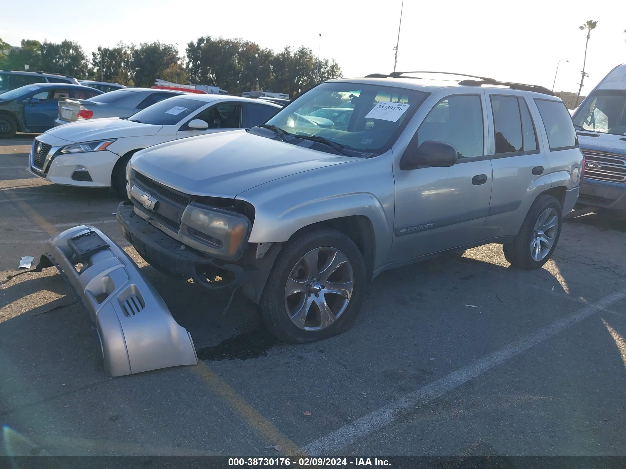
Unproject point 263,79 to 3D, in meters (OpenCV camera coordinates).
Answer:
(-6.09, -19.06, 63.75)

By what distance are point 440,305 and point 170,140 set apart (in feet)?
14.9

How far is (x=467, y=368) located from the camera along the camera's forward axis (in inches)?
142

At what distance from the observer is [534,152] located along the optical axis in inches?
207

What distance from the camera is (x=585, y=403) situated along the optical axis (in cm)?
331

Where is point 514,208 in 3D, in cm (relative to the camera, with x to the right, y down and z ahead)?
(200, -25, 516)

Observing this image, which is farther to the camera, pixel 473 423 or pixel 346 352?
pixel 346 352

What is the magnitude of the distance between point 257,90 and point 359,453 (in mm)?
64772

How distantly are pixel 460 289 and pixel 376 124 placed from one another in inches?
76.2

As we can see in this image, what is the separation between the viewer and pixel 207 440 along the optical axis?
2639 millimetres

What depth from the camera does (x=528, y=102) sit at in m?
5.29

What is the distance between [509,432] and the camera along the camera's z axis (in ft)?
9.59

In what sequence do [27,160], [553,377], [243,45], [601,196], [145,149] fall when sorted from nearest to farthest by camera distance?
[553,377] < [145,149] < [601,196] < [27,160] < [243,45]

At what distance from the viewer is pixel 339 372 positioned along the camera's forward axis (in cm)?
339

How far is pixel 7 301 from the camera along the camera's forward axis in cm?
393

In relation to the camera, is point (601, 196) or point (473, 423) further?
point (601, 196)

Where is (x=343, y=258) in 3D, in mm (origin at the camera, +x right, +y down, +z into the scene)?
(218, 169, 3719)

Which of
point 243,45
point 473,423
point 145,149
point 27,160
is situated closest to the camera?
point 473,423

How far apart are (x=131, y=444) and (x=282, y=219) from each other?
1.50 meters

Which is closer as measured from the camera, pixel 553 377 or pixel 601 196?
pixel 553 377

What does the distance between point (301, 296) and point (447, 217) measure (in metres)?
1.55

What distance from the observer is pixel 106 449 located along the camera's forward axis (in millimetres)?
2506

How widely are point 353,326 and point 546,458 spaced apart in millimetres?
1683
